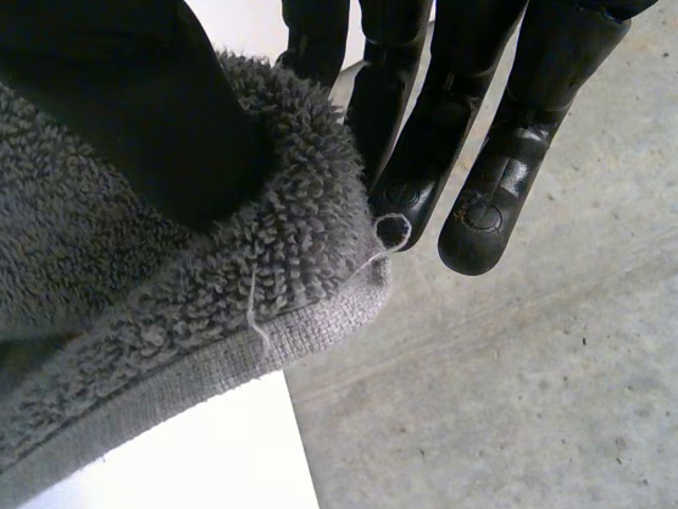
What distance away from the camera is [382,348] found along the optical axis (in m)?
0.731

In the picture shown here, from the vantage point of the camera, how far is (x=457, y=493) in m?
0.625

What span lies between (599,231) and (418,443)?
390mm

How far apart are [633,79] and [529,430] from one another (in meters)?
0.551

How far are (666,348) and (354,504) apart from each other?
1.492 feet

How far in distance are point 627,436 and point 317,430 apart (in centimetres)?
40.7

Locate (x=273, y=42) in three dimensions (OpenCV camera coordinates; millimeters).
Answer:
(-118, -382, 865)

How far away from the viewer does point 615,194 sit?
695 mm

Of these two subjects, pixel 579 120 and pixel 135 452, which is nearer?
pixel 135 452

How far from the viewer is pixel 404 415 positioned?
684 mm

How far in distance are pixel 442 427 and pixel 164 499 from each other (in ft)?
1.292

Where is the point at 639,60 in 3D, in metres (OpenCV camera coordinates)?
(0.467, -0.301, 0.759)

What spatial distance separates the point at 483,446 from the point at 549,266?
0.265 m

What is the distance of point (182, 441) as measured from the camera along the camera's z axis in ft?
1.502

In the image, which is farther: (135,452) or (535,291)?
(535,291)

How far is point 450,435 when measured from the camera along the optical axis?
654 mm

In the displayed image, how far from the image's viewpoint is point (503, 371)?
0.660m

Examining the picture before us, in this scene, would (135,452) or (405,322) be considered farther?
(405,322)

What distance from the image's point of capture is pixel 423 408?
679mm

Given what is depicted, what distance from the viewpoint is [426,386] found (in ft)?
2.259

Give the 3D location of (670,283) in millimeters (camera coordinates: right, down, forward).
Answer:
(429, 38, 630)
